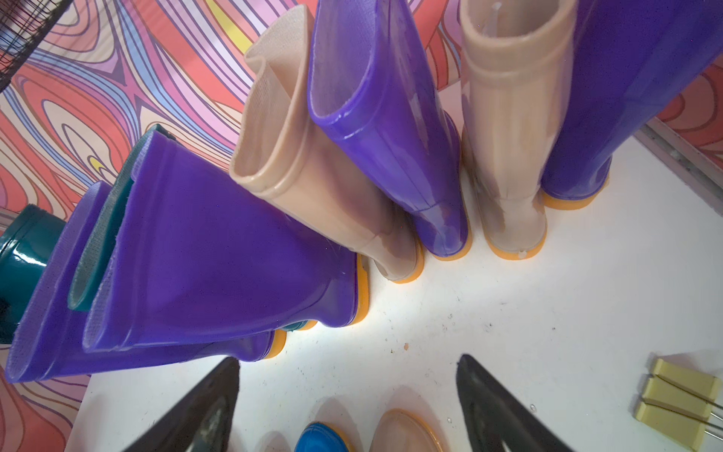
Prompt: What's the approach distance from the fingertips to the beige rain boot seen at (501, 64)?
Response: About 0.046 meters.

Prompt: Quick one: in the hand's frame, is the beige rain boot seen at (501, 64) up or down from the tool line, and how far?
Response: Up: 0.096 meters.

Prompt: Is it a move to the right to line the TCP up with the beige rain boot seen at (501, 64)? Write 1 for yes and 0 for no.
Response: 1

